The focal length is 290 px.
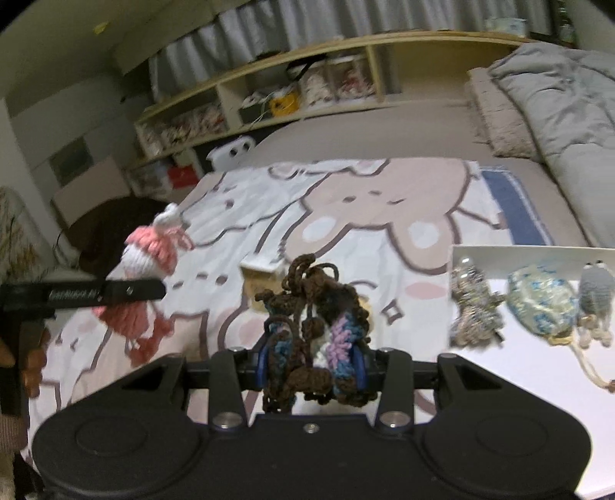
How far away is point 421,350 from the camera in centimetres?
26.8

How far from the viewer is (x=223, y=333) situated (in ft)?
1.118

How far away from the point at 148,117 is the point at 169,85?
338mm

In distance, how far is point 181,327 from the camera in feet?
1.190

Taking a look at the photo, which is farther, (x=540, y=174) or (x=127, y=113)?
(x=127, y=113)

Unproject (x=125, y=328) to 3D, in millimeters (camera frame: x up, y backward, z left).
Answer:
(-51, -196, 157)

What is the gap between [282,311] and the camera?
13.8 centimetres

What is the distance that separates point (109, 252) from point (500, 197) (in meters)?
1.342

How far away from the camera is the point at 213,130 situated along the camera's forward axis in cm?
132.7

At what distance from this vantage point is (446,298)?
309mm

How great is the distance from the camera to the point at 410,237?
1.315 feet

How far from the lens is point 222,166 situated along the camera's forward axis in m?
1.157

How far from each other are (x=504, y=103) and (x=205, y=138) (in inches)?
53.85

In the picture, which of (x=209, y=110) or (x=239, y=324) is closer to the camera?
(x=239, y=324)

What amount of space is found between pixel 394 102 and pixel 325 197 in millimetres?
741

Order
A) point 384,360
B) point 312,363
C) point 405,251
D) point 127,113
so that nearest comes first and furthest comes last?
point 384,360, point 312,363, point 405,251, point 127,113

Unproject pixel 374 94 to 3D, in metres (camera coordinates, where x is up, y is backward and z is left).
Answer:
(0.717, -1.020, -0.250)

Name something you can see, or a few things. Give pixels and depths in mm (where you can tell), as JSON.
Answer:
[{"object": "grey sparkly toy", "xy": [475, 312], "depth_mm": 247}, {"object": "small grey doll", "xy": [596, 292]}, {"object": "white tray", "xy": [538, 377], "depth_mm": 196}, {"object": "small tan box", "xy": [261, 277], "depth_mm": 317}]
